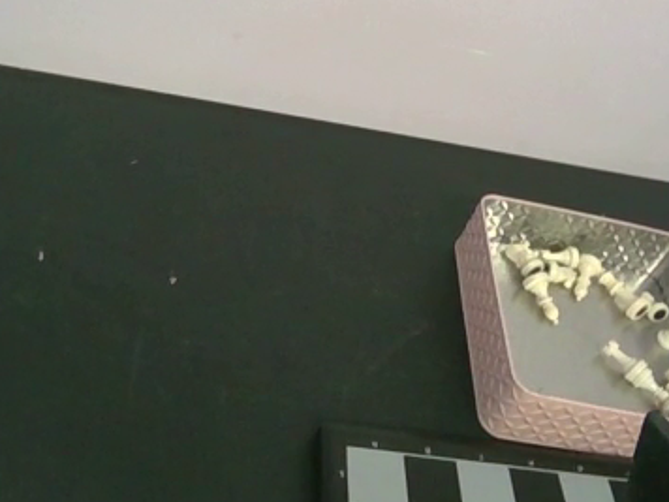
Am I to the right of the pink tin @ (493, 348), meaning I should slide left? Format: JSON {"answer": false}
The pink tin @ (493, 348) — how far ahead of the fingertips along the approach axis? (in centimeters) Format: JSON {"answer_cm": 30.5}
